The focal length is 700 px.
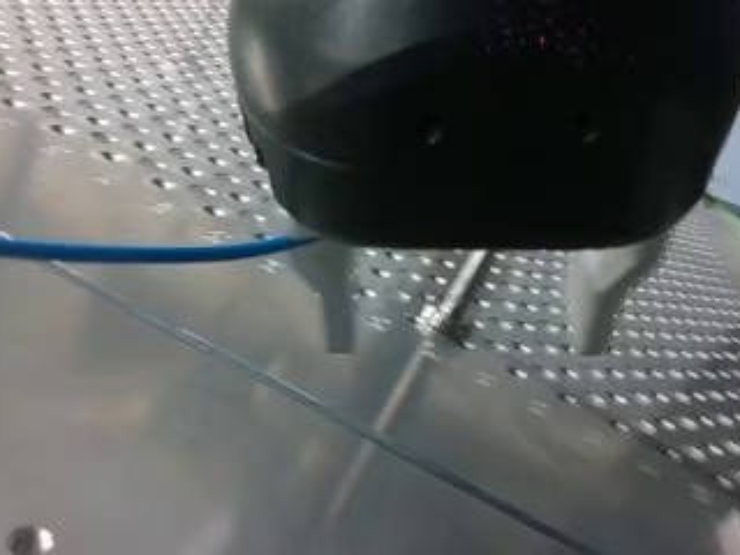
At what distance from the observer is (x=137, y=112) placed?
29.6cm

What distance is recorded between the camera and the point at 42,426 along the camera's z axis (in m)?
0.14

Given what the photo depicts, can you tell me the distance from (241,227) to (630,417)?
0.15 metres

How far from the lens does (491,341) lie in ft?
0.83

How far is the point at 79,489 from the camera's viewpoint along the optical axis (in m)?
0.13

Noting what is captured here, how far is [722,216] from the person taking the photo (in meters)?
0.71

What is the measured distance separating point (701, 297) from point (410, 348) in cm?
27.3

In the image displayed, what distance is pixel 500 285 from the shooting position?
0.982ft

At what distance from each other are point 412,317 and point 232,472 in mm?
106

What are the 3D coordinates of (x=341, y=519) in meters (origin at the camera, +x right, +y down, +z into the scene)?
(-0.006, 0.052, 0.150)

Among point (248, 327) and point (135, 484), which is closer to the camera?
point (135, 484)

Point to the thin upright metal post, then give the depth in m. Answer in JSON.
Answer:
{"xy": [461, 292], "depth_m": 0.240}

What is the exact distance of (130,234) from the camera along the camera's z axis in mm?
213

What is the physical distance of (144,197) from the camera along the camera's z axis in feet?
0.77

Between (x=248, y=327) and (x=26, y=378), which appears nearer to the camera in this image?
(x=26, y=378)

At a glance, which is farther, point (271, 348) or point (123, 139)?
point (123, 139)

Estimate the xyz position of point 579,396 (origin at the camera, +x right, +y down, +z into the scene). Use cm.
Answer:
(7.4, 4.2, 24.3)

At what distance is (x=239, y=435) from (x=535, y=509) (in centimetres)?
7.9
